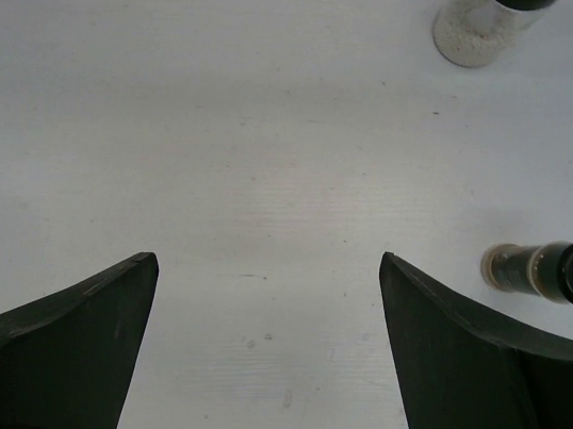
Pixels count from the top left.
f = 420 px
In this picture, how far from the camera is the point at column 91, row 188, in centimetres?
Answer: Approximately 35.2 centimetres.
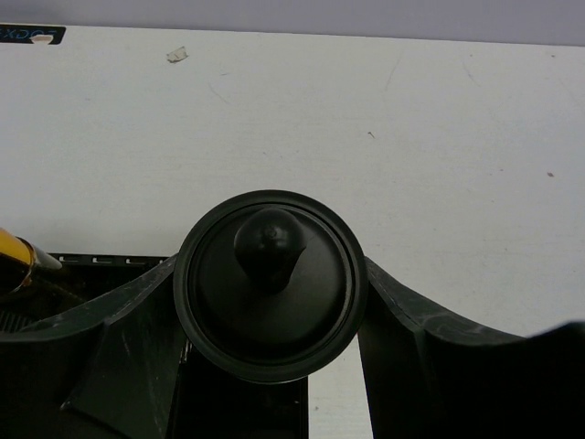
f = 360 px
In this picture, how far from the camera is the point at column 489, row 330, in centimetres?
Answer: Approximately 7.3 centimetres.
